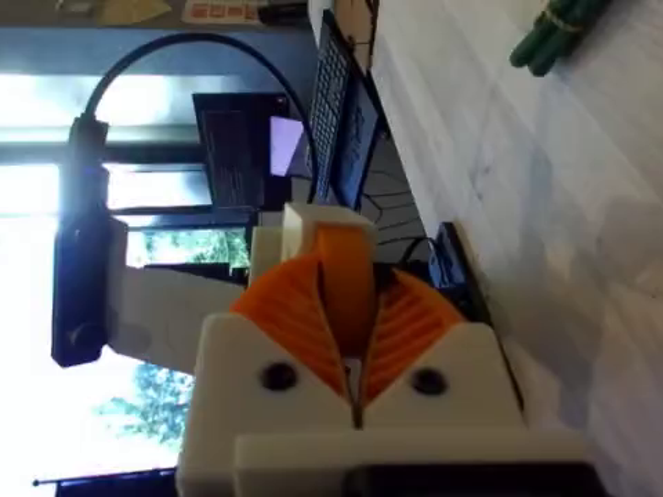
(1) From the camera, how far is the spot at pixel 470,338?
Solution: 16.0 centimetres
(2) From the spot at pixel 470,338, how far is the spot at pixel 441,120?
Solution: 40.0 centimetres
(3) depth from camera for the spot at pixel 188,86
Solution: 315.1 centimetres
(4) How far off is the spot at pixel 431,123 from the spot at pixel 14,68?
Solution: 330.4 centimetres
